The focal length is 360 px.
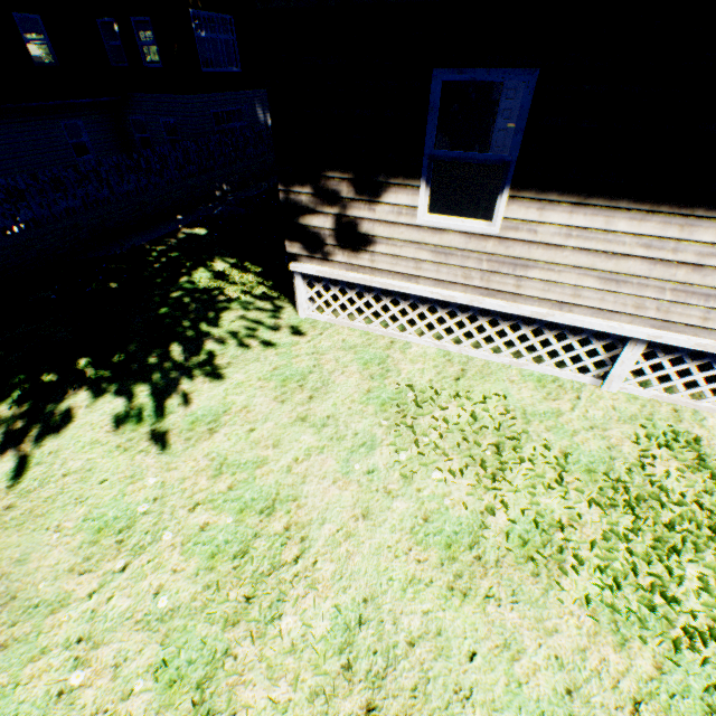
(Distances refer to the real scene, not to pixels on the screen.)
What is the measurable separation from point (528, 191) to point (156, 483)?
529 centimetres

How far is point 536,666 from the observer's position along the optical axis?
276 centimetres

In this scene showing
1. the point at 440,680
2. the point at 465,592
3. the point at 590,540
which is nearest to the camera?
the point at 440,680

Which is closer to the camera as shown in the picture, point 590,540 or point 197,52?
point 590,540

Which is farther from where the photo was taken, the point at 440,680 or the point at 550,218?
the point at 550,218

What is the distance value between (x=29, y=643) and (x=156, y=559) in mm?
963

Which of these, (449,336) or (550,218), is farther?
(449,336)

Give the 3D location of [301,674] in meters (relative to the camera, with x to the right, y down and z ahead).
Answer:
(-0.43, 2.40, 2.72)

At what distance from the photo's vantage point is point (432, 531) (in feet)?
11.7

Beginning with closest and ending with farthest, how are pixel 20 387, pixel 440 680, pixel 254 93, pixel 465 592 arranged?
pixel 440 680
pixel 465 592
pixel 20 387
pixel 254 93

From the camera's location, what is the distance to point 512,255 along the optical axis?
4527 millimetres

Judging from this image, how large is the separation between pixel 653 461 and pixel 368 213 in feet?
15.3

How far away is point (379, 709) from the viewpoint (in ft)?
8.43

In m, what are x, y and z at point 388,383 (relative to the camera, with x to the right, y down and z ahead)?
(0.45, 0.37, 5.21)

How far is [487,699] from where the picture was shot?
2.62m

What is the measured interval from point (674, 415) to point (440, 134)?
38.5 feet

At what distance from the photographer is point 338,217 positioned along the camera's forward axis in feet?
16.8

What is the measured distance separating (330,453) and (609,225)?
4064 mm

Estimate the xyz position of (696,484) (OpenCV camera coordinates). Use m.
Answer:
(3.75, 1.41, 3.97)

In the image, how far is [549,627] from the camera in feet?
9.70

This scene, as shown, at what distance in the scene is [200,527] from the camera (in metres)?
3.58

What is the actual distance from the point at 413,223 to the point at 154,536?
15.2ft

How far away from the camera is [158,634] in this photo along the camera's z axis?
9.52 ft
